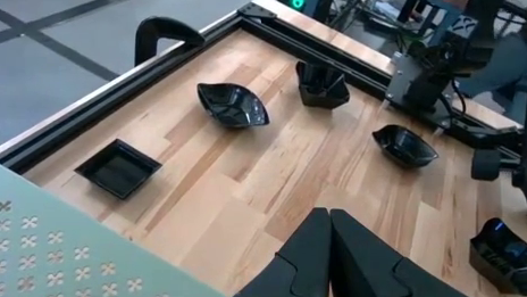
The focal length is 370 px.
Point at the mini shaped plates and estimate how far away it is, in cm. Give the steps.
Pixel: (232, 104)
Opposite edges: (203, 106), (264, 106)
Size in pixels = 264 − 203 = 61 px
Real size ≈ 8.2 cm
Depth = focal length × real size ÷ size in pixels = 370 × 8.2 ÷ 61 = 49.7 cm
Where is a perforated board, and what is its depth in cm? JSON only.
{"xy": [2, 264], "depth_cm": 17.0}
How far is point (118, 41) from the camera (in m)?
1.956
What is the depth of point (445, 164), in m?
0.609
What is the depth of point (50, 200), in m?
0.198
